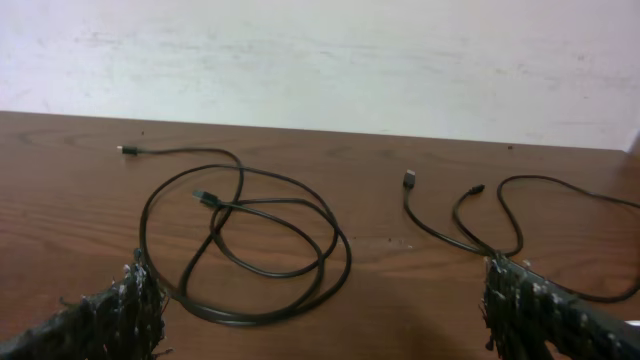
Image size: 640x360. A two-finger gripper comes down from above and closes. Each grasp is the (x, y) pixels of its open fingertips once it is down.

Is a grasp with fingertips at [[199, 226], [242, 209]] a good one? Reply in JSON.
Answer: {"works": false, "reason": "misses"}

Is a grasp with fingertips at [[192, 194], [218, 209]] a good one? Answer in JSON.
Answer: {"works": false, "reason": "slips"}

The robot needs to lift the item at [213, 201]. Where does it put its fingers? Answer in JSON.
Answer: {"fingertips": [[185, 209], [226, 193]]}

